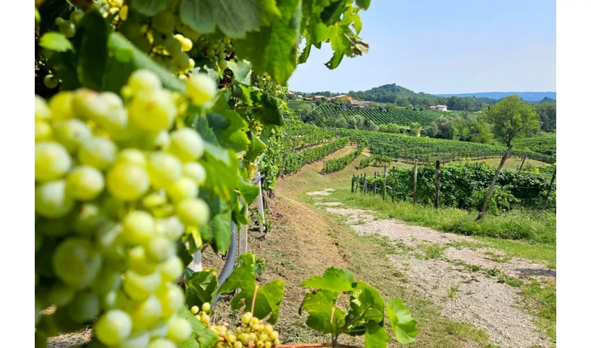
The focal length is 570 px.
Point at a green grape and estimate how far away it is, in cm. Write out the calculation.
Pixel: (76, 262)
Edge pixels: (65, 240), (87, 285)
Apparent size = sqrt((87 - 65)**2 + (285 - 240)**2) = 50 px
Physical size ~ 1.6 cm
Depth = focal length * physical size / apparent size = 570 * 1.6 / 50 = 18.2 cm
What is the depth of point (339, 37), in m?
0.208
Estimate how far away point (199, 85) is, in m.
0.181
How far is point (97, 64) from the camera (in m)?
0.183
